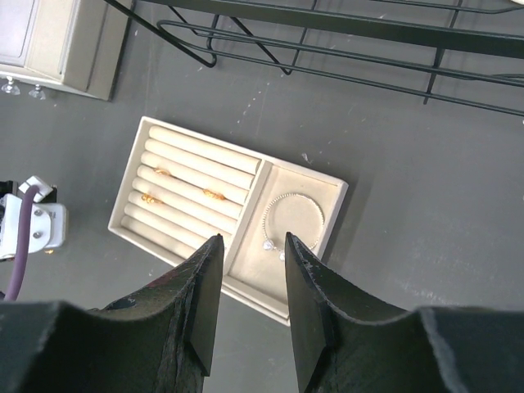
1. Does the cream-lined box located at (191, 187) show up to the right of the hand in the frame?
No
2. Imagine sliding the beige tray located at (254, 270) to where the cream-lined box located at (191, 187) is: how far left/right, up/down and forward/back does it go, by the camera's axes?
65mm to the left, 82mm up, 20mm forward
